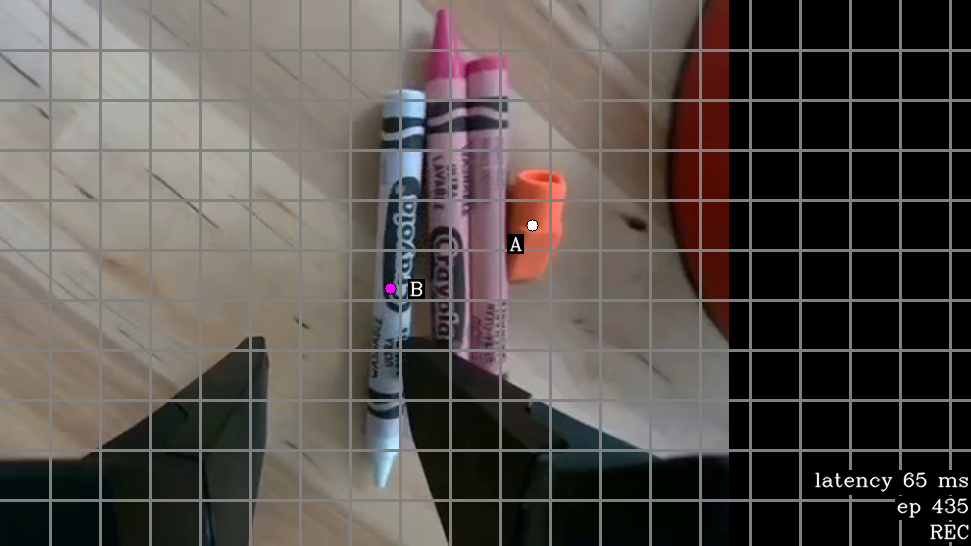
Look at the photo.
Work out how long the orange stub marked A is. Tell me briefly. close to 0.9in
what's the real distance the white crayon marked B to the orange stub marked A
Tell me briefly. ~1.3in
